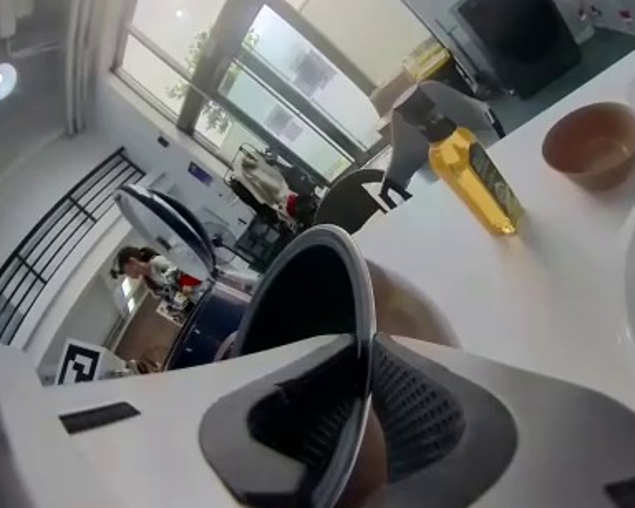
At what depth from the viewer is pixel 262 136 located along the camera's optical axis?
453.6 cm

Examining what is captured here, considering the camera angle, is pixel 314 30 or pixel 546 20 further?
pixel 314 30

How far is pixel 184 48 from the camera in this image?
3.553 meters

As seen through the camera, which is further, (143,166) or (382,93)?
(143,166)

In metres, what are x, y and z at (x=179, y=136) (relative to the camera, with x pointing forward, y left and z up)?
(4.979, 3.119, 2.443)

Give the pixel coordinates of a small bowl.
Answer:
[592,143]

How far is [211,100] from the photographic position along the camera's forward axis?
4204mm

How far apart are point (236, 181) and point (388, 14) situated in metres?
4.007

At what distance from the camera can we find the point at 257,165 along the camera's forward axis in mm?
4620

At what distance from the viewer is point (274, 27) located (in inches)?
117.06

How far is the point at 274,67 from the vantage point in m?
3.491

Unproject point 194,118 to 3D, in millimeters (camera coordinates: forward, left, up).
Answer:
(4716, 2690, 2729)

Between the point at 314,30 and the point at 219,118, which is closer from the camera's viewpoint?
the point at 314,30

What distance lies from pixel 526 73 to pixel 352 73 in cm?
254.6

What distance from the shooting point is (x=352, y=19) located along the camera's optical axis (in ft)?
8.520

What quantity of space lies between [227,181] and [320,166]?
6.979ft

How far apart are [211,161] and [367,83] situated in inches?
148.01

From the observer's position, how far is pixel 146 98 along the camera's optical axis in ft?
15.102
